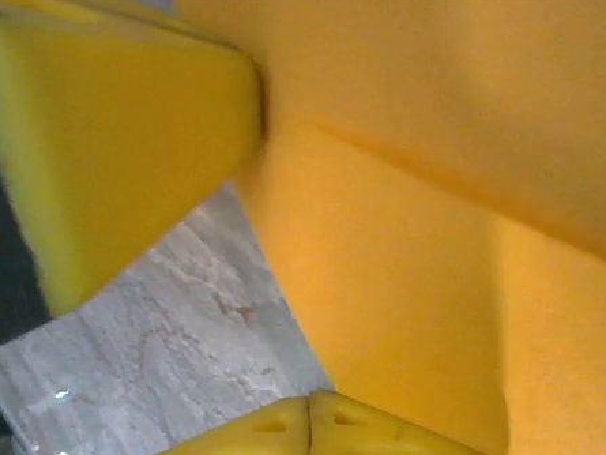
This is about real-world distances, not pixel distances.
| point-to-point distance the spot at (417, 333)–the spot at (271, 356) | 0.04m |
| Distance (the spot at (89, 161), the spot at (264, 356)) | 0.06m |
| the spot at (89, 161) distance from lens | 0.06m |
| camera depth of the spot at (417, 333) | 0.07m |
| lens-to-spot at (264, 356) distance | 0.10m |
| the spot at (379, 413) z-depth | 0.08m |
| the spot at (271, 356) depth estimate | 0.10m |
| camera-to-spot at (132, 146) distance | 0.06m |
